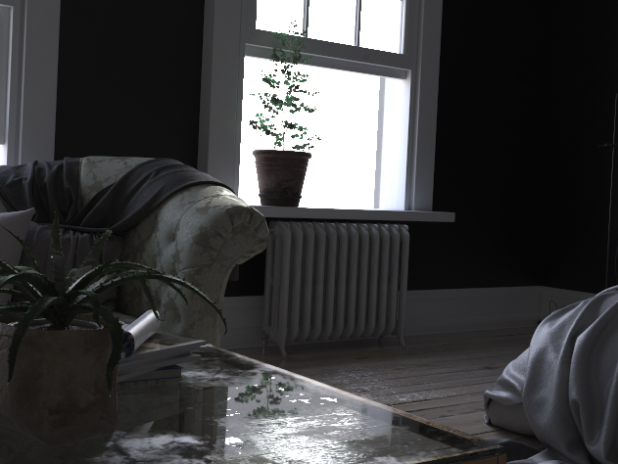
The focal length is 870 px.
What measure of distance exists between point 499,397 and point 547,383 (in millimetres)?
300

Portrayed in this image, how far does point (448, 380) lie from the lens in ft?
15.9

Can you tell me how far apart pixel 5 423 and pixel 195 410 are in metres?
0.37

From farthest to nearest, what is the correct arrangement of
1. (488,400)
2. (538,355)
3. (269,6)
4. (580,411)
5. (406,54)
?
(406,54), (269,6), (488,400), (538,355), (580,411)

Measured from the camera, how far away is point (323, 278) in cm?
541

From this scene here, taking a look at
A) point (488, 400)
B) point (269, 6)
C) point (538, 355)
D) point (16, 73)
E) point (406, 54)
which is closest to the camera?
point (538, 355)

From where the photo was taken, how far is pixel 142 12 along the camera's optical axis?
5004mm

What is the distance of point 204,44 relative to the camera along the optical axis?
522 centimetres

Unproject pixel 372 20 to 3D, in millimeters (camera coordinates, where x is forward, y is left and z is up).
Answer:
(5888, -433, 1446)

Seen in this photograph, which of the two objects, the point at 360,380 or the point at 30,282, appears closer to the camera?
the point at 30,282

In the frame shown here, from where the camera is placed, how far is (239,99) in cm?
529

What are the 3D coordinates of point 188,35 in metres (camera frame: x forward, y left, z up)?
(5.19, 0.72, 1.18)

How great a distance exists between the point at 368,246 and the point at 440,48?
5.32 feet

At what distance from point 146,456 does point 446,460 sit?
0.50m

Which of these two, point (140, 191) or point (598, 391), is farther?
point (140, 191)

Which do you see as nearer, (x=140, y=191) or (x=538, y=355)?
(x=538, y=355)

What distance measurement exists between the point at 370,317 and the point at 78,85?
2336 millimetres

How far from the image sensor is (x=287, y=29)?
5495mm

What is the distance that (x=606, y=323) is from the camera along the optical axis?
11.4ft

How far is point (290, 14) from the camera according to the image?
5.50m

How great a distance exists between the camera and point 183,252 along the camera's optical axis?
350cm

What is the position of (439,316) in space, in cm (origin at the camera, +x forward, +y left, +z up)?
(650, -97, -63)

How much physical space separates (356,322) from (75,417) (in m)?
4.42
